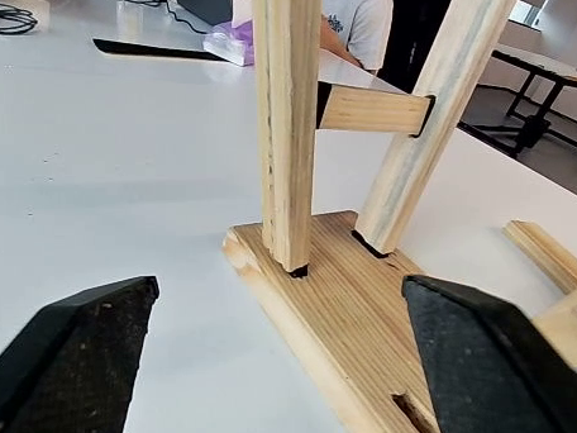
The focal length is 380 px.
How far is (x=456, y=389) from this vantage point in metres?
0.072

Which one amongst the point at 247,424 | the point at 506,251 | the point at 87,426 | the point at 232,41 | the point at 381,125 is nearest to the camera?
the point at 87,426

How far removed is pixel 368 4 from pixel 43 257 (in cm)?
122.1

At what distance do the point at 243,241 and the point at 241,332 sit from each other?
70 millimetres

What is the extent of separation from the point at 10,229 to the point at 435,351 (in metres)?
0.282

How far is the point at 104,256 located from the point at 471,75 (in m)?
0.272

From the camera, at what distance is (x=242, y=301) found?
0.862ft

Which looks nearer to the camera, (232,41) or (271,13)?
(271,13)

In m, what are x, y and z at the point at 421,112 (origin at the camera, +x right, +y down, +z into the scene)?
(0.090, -0.069, 0.275)

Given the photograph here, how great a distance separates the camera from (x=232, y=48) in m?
0.764

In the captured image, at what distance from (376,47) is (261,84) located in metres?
1.180

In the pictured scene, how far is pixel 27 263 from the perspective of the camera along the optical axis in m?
0.234

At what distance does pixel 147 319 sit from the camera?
0.091 m

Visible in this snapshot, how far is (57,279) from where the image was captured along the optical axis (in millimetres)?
231

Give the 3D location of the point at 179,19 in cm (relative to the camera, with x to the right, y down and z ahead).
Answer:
(-25.8, -45.5, 94.5)

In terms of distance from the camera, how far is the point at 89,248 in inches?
10.26

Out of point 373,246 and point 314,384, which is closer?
point 314,384

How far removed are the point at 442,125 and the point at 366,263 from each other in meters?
0.111

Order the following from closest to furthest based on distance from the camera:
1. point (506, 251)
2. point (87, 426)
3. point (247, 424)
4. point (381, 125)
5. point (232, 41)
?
point (87, 426), point (247, 424), point (381, 125), point (506, 251), point (232, 41)

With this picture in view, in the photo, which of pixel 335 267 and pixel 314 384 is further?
pixel 335 267

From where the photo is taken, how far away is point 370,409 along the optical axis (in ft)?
0.636

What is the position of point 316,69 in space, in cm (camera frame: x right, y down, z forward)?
(1.4, -7.2, 20.0)

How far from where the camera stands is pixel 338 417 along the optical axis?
0.208 meters
